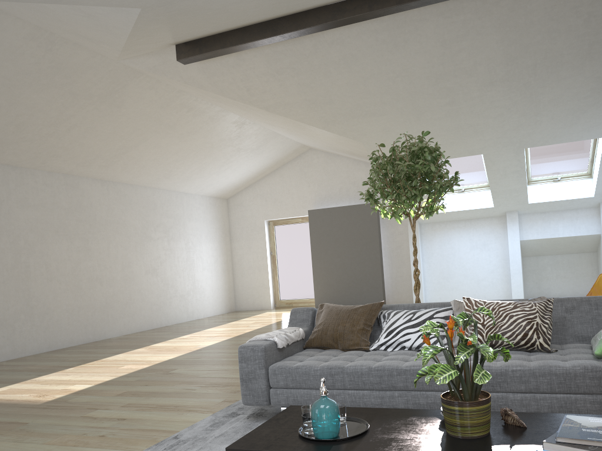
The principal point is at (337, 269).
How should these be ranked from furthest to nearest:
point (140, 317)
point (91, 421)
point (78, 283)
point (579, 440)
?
point (140, 317) > point (78, 283) > point (91, 421) > point (579, 440)

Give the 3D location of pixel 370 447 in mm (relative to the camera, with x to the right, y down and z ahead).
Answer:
(124, 673, 1966)

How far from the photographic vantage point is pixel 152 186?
1028 cm

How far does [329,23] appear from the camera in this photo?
536cm

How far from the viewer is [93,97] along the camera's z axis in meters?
6.86

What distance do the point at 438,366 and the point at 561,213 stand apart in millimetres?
8392

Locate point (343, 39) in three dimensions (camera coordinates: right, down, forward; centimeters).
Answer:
(7, -257, 583)

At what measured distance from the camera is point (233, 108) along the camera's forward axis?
26.7 feet

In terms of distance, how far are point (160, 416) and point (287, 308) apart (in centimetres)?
880

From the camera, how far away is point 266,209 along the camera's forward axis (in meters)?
12.5

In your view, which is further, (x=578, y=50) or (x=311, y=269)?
(x=311, y=269)

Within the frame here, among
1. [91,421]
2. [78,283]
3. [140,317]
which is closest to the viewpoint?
[91,421]

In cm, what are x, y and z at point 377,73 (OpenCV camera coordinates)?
(48, -237, 632)

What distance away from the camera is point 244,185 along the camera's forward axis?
1250 centimetres

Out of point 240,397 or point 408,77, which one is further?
point 408,77

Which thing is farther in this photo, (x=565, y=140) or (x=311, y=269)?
(x=311, y=269)

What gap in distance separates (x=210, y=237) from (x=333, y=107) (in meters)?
6.01

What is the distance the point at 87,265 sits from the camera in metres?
8.70

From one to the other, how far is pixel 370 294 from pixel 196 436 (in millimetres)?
8246

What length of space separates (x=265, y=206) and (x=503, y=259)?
18.7 feet

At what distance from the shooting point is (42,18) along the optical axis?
4.84m

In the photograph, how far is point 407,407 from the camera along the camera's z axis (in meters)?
3.01

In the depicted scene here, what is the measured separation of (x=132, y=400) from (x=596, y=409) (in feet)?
11.5
